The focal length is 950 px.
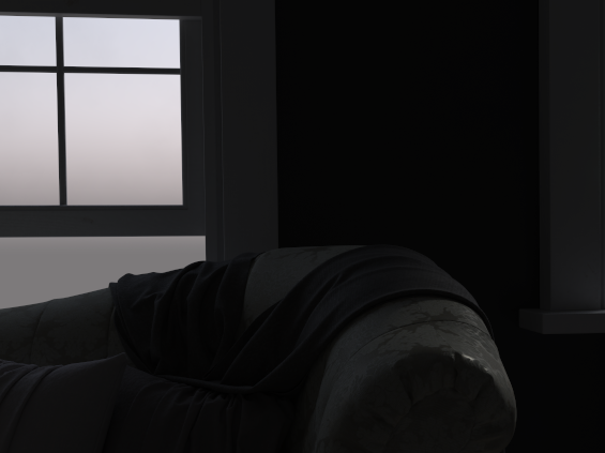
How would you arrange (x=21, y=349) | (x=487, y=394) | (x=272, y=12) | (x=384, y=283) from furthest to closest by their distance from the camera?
(x=272, y=12)
(x=21, y=349)
(x=384, y=283)
(x=487, y=394)

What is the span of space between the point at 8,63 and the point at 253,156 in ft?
2.82

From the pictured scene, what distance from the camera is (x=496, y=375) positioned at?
166 centimetres

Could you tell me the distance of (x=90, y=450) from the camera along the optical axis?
7.34ft

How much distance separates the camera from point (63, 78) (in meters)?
3.28

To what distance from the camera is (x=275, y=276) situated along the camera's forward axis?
2.46 metres

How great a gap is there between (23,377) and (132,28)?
4.64 feet

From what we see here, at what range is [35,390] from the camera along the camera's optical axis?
7.45 ft

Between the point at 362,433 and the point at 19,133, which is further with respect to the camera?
the point at 19,133

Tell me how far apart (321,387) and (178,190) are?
1446 millimetres

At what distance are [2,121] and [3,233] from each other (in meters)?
0.37

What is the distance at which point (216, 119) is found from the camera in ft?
10.6

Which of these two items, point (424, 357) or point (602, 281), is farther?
point (602, 281)

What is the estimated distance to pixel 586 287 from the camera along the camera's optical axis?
3.21 meters

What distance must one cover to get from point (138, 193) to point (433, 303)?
62.3 inches

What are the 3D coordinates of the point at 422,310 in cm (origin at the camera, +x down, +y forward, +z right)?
(17, 192, 25)

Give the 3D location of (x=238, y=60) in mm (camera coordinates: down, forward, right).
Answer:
(-541, 3196, -206)

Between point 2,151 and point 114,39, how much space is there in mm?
522

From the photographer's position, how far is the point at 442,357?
1.63 metres

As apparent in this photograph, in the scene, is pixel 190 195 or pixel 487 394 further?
pixel 190 195

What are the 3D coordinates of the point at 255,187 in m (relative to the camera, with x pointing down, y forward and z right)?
(-0.13, 3.18, -0.15)

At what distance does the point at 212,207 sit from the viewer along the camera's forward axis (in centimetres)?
321

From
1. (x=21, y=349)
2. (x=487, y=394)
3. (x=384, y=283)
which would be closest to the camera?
(x=487, y=394)
